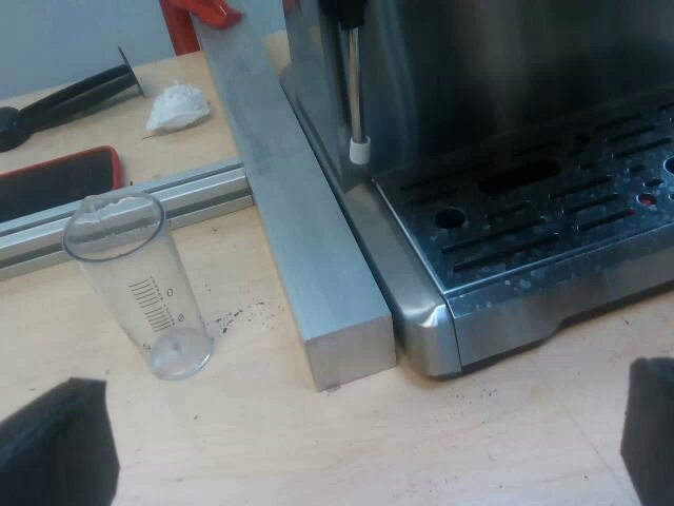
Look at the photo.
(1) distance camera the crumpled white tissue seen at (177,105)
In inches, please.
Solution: around 22.5 inches
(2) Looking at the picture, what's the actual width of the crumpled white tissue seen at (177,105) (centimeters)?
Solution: around 5.3 centimeters
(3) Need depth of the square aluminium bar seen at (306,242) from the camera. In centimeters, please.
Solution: around 40.0 centimeters
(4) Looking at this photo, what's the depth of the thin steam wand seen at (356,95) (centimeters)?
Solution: around 37.6 centimeters
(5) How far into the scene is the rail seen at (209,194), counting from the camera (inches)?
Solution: around 19.1 inches
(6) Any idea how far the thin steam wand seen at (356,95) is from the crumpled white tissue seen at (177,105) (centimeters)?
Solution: around 25.4 centimeters
